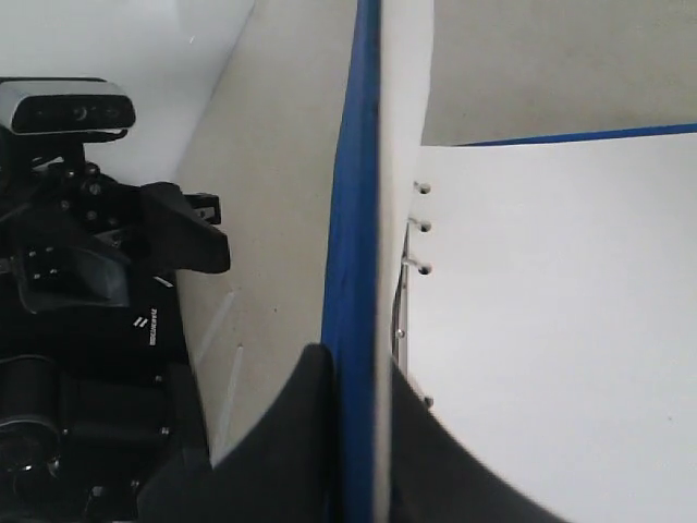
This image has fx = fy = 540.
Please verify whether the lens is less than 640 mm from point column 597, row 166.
yes
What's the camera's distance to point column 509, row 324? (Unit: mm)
Looks like 271 mm.
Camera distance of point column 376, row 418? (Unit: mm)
The depth is 84 mm.
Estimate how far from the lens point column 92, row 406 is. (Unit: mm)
Roughly 490 mm from the viewpoint.
